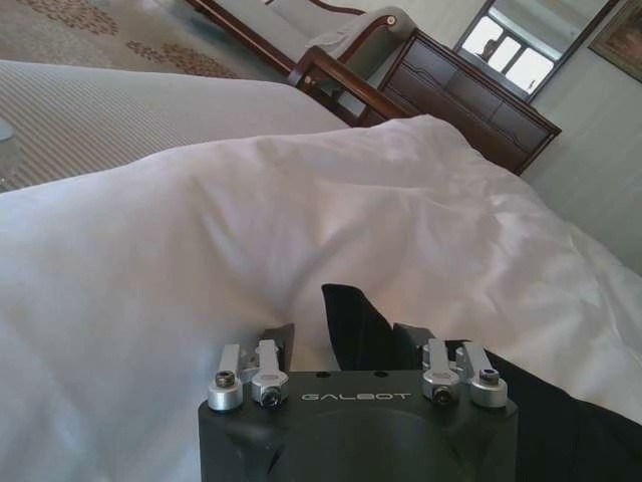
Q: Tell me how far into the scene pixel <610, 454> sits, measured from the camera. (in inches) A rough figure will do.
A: 11in.
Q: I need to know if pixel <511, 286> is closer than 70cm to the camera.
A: Yes.
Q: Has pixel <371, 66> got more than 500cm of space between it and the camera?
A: No.
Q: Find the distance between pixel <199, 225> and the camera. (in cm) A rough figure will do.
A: 18cm.
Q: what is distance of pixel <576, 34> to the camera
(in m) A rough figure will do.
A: 2.64m.
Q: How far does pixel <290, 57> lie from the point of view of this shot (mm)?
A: 2710mm.
